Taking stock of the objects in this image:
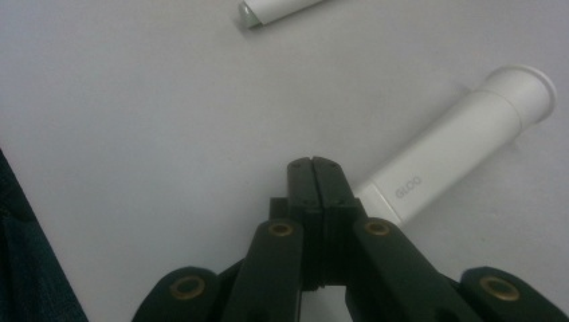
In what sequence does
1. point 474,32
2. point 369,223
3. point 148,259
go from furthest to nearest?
point 474,32
point 148,259
point 369,223

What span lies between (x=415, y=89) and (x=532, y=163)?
60 mm

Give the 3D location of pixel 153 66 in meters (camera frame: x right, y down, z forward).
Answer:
(-0.055, -0.040, 0.122)

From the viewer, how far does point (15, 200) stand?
106 mm

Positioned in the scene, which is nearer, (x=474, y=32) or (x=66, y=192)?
(x=66, y=192)

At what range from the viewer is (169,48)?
0.125 metres

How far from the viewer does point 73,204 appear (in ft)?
0.347

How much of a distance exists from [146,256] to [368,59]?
12.2cm

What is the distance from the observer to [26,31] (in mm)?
121

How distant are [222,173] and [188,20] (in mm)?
72

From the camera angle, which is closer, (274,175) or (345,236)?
(345,236)

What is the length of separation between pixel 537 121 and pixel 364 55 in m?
0.073

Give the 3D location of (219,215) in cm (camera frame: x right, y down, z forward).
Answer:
(-2.4, 2.0, 11.0)

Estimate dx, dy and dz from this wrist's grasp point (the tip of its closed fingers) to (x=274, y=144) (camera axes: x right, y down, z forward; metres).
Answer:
(-0.013, -0.013, 0.006)

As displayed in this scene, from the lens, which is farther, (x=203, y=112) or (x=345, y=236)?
(x=203, y=112)

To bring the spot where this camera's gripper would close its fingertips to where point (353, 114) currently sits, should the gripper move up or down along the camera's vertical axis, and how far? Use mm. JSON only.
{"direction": "up", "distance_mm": 26}

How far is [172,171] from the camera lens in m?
0.112

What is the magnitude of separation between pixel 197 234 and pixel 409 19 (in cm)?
13.7

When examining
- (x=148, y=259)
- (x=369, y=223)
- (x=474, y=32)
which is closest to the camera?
(x=369, y=223)

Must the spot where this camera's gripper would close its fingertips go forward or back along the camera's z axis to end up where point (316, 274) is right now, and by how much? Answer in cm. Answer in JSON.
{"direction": "back", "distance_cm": 3.7}

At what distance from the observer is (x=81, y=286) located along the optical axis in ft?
0.326

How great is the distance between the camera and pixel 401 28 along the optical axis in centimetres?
13.9

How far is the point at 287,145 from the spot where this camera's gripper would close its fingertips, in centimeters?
1.6

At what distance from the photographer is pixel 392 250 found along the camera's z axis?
0.203 feet

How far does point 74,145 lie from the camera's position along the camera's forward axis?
0.111 meters

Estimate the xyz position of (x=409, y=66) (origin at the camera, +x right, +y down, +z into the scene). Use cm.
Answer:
(5.8, -4.4, 13.4)

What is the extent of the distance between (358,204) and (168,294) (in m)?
0.049
